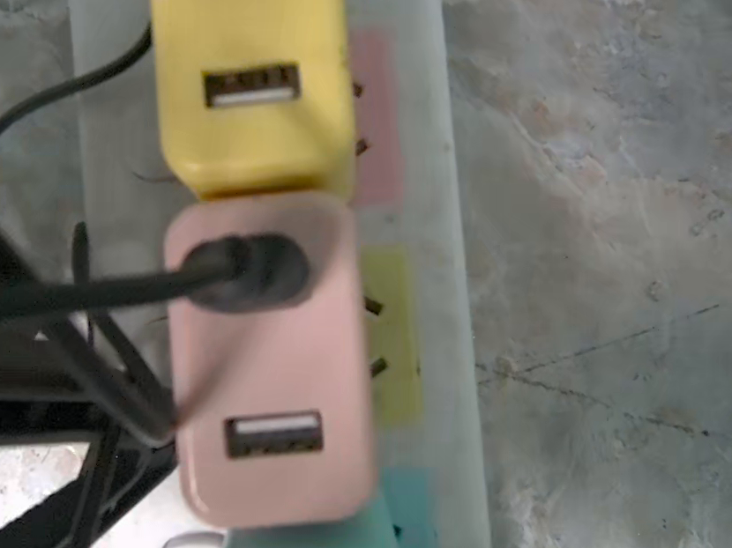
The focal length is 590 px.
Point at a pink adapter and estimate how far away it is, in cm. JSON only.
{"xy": [270, 369], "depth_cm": 7.6}
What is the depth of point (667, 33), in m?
0.157
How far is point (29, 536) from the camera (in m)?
0.097
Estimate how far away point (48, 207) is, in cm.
15.0
